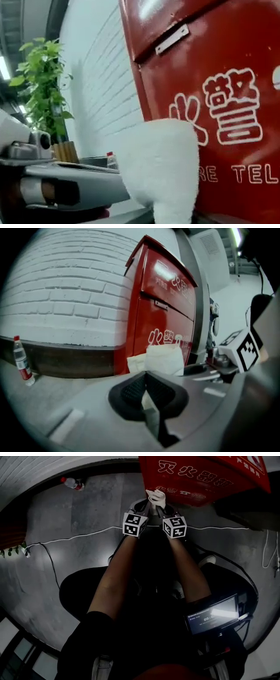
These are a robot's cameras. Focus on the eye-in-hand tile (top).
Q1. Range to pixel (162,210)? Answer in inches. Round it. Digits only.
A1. 3

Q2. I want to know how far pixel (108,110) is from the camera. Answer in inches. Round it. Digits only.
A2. 33

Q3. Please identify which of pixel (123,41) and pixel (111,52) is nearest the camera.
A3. pixel (123,41)

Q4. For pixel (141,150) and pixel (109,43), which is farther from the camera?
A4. pixel (109,43)

